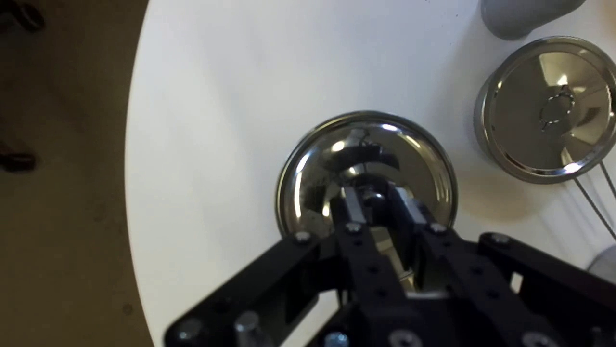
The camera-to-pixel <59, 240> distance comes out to 116 centimeters.
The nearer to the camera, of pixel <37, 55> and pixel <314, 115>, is pixel <314, 115>.
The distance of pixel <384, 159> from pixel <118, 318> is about 134 centimeters.
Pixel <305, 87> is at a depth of 27 centimeters.
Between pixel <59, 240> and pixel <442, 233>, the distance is 136 centimeters.
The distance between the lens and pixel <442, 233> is 13 centimeters.
